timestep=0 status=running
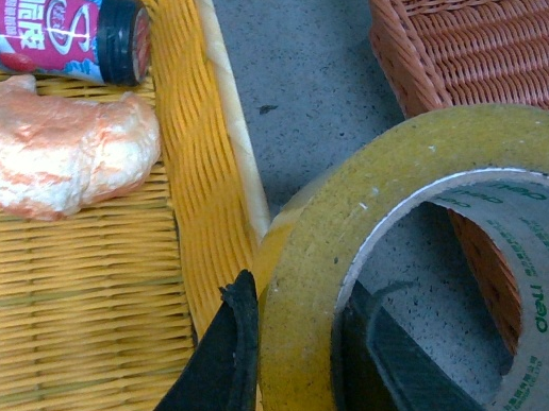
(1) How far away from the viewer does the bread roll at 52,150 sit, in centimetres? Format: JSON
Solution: {"value_cm": 18}
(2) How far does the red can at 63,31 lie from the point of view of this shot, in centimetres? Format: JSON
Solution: {"value_cm": 21}
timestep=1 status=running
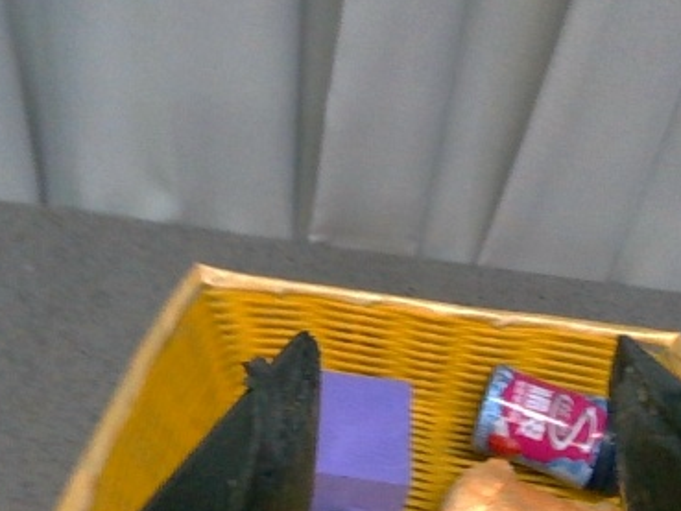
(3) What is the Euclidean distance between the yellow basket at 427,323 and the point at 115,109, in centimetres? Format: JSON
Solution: {"value_cm": 26}
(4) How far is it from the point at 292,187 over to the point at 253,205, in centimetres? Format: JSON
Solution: {"value_cm": 3}
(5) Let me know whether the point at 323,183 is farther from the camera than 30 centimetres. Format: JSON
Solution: {"value": true}
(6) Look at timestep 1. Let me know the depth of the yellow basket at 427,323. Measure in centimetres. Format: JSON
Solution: {"value_cm": 41}
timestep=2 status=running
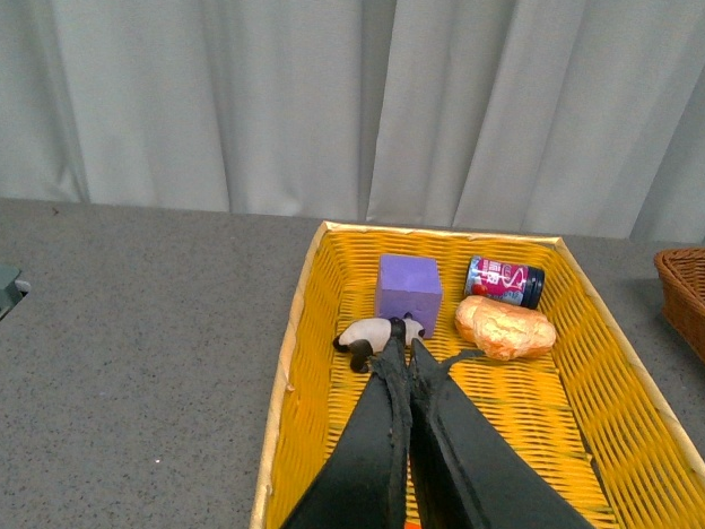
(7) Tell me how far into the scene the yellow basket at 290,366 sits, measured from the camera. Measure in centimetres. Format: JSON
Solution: {"value_cm": 34}
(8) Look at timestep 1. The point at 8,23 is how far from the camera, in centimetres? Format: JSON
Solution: {"value_cm": 47}
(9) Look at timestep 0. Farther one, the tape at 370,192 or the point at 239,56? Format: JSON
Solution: {"value": "point at 239,56"}
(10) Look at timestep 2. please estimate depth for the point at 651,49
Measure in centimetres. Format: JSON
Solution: {"value_cm": 51}
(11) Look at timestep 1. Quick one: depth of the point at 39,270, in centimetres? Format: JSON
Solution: {"value_cm": 50}
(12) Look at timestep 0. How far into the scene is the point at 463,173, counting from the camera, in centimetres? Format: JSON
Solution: {"value_cm": 9}
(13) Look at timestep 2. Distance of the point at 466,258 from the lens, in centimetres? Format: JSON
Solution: {"value_cm": 53}
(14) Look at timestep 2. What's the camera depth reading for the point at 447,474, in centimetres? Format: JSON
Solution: {"value_cm": 7}
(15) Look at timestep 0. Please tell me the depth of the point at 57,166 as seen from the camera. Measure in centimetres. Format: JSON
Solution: {"value_cm": 18}
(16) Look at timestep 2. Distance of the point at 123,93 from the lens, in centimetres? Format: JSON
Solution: {"value_cm": 56}
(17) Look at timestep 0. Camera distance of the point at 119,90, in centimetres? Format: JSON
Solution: {"value_cm": 25}
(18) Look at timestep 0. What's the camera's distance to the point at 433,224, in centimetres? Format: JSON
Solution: {"value_cm": 27}
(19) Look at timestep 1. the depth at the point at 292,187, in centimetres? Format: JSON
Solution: {"value_cm": 52}
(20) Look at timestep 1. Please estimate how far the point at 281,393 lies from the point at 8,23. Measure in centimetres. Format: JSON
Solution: {"value_cm": 47}
